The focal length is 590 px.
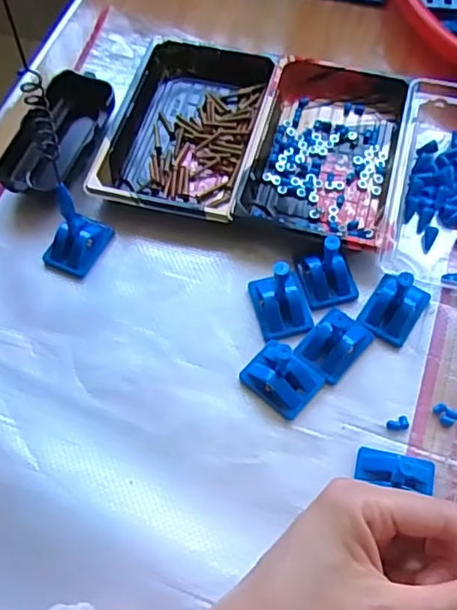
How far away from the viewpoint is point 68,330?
39.9cm

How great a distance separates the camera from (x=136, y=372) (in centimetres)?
37.7

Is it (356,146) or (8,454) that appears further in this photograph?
(356,146)

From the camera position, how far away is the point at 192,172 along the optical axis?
45.3 cm

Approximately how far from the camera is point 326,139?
45.8cm

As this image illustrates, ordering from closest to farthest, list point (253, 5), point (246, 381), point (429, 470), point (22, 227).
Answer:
point (429, 470)
point (246, 381)
point (22, 227)
point (253, 5)

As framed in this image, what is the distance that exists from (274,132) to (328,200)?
0.241 ft

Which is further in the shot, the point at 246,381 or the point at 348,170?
the point at 348,170

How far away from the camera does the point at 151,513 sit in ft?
1.101

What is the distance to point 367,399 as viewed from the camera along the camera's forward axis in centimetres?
36.1

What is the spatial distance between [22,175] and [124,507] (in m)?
0.256

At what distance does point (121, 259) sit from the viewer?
0.423m

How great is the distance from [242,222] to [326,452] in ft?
0.540

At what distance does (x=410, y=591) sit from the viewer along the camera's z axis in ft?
0.739

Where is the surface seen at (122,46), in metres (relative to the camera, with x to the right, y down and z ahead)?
(-0.092, -0.225, 0.528)

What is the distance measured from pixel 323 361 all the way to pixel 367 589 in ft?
0.517

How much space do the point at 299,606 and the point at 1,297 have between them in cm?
28.9

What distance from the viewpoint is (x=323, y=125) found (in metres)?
0.465

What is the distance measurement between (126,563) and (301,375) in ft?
0.482

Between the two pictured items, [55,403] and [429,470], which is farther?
[55,403]

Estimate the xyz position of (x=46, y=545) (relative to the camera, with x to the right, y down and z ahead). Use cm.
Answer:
(-10.3, 13.5, 33.0)

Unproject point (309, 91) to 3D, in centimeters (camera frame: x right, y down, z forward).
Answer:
(6.5, -17.1, 47.9)

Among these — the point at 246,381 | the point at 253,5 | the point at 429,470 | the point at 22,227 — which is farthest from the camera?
the point at 253,5
